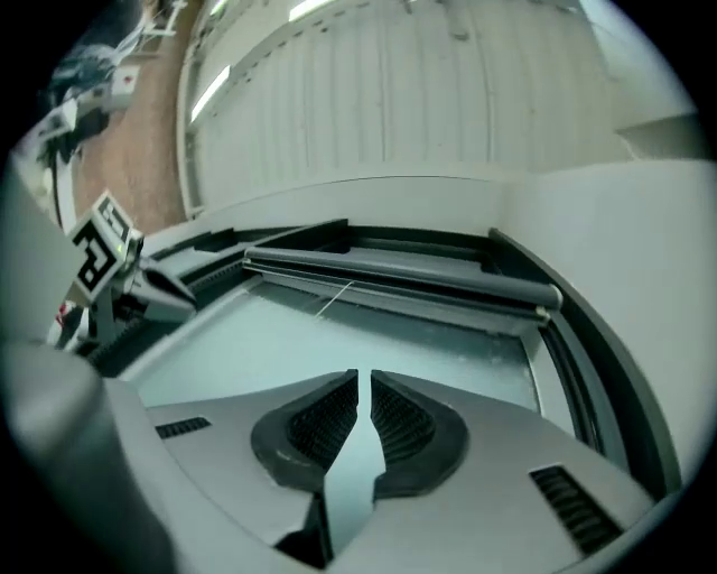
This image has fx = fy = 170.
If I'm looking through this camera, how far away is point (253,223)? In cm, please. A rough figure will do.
155
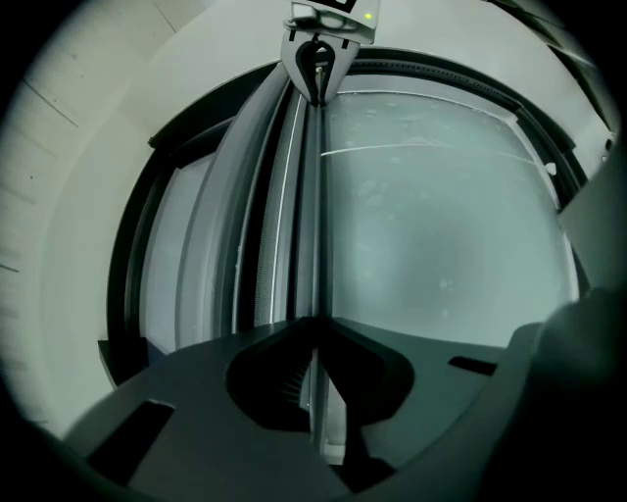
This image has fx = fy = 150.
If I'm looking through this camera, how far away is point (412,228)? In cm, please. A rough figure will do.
17
